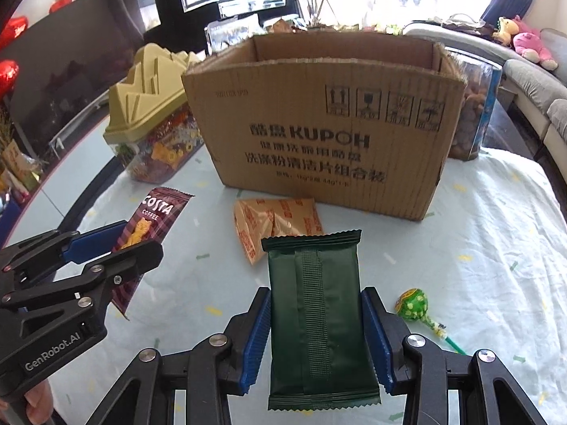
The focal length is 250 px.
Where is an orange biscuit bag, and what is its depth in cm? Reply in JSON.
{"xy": [272, 226], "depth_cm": 20.2}
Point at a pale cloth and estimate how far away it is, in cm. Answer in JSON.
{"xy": [493, 231], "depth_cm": 21.8}
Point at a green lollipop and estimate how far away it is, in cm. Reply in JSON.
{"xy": [414, 305], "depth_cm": 16.3}
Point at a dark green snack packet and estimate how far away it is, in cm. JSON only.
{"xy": [319, 319], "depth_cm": 10.2}
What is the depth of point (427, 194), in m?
0.20
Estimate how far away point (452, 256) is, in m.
0.21
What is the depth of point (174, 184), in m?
0.30
